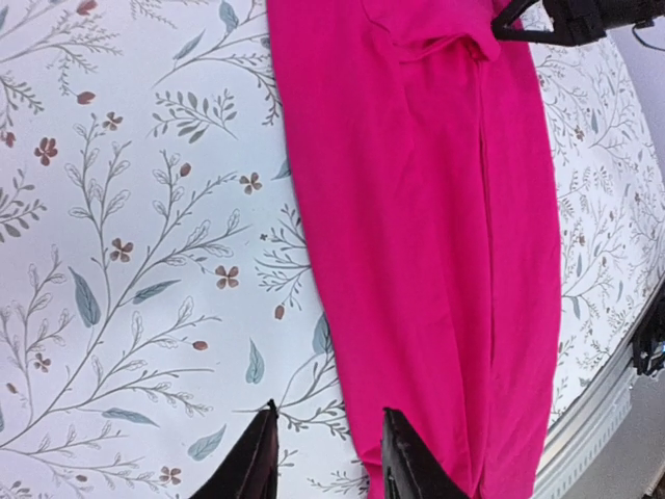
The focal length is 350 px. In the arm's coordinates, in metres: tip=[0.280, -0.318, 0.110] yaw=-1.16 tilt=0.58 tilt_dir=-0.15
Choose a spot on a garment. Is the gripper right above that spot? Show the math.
Garment: pixel (421, 158)
Where the gripper would land: (267, 342)
Error right in the image ≈ 0.099 m
Error up in the image ≈ 0.115 m
Image right, in the arm's axes = (cos(yaw), sin(yaw)) = (cos(-1.16), sin(-1.16)) = (0.399, -0.917)
Image up, in the arm's axes = (-sin(yaw), cos(yaw)) = (0.917, 0.399)
Move = error right × image right + error up × image up = 0.099 × (0.399, -0.917) + 0.115 × (0.917, 0.399) = (0.145, -0.045) m
New position = tip + move = (0.280, -0.318) + (0.145, -0.045) = (0.425, -0.363) m
Distance to move = √(0.145² + (-0.045)²) = 0.152 m
Lined up (within 0.02 m)? 0.152 ≥ 0.02, so no
